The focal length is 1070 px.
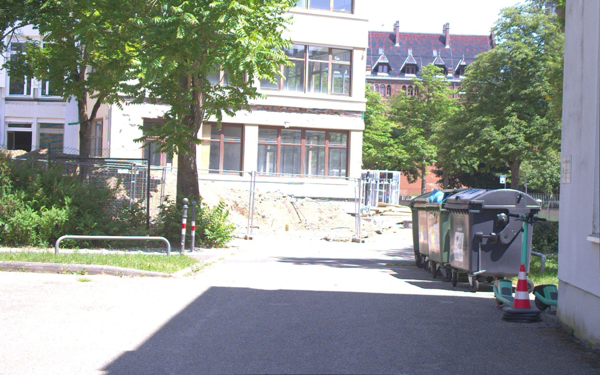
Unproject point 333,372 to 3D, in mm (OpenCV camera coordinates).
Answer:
(274, 1461, 8333)

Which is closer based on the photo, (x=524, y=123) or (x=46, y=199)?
(x=46, y=199)

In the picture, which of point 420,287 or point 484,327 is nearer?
point 484,327

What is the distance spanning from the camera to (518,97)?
224 feet

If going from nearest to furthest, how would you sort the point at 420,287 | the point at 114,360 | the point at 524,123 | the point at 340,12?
1. the point at 114,360
2. the point at 420,287
3. the point at 340,12
4. the point at 524,123

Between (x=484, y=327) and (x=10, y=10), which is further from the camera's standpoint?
(x=10, y=10)

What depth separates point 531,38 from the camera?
210ft

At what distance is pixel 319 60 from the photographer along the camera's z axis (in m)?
53.8

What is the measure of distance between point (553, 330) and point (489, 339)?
995mm

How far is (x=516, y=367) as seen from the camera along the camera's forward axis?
8.74 meters

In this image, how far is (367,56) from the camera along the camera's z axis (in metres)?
54.8

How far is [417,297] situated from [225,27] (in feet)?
27.7

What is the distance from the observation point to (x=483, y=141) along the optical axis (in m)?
64.2

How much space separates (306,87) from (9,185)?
1606 inches

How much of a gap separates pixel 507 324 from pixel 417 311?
1.32 meters

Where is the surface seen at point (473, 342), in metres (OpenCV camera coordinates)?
(1.65, 1.48, 10.07)

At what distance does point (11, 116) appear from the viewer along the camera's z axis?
55231 mm

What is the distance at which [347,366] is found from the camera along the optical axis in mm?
8719

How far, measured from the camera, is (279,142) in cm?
5305

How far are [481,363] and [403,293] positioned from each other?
5.58m

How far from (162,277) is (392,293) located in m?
3.37

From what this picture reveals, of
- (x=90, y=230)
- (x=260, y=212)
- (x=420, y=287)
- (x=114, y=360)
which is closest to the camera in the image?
(x=114, y=360)

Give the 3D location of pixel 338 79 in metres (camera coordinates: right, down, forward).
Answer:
(2.07, -5.24, 54.32)
